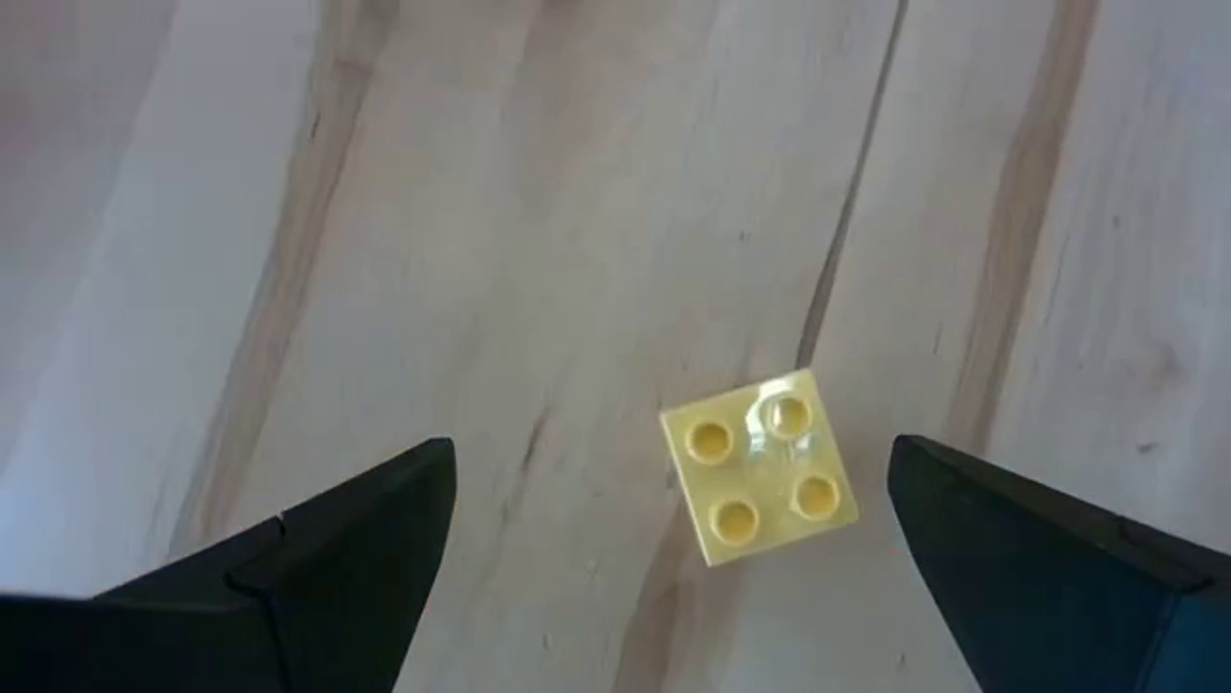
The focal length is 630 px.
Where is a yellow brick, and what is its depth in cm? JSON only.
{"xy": [751, 436], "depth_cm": 12.4}
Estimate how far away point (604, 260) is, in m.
0.14
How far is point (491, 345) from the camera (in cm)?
14.4
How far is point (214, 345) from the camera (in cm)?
14.6
